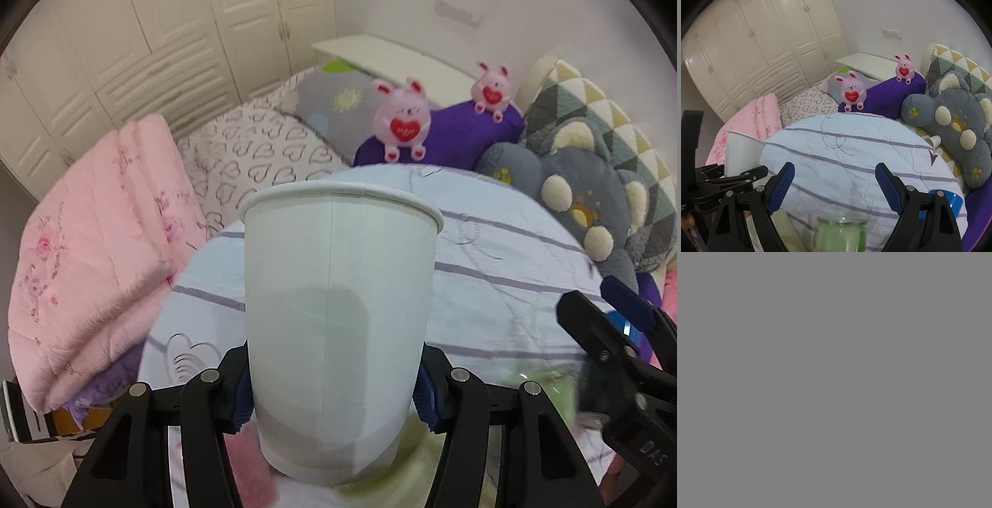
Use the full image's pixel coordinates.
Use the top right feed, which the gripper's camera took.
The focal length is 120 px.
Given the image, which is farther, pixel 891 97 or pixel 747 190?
pixel 891 97

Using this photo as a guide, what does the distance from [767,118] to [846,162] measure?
892 millimetres

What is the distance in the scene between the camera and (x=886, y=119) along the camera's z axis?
0.811ft

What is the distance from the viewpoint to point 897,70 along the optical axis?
1.748 ft

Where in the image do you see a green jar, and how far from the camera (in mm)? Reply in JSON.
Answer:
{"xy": [840, 234], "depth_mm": 93}

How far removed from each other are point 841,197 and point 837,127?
150 mm

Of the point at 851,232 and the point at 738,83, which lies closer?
the point at 851,232

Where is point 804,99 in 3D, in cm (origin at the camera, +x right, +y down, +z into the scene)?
(-32.1, -36.8, 124.7)

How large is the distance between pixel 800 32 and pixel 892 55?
1.220m

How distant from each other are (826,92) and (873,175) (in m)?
1.108

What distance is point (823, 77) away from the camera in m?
1.758

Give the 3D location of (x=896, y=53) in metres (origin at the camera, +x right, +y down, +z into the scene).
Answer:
(0.602, -0.768, 0.856)

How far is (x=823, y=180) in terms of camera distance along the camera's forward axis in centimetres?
20.1

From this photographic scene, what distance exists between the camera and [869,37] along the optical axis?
3.301 ft

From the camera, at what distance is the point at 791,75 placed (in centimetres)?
153.4

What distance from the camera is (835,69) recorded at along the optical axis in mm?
1745

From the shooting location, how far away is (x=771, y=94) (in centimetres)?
121.1

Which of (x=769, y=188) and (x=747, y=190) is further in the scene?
(x=747, y=190)

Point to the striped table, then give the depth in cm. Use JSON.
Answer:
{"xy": [856, 155], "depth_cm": 21.4}
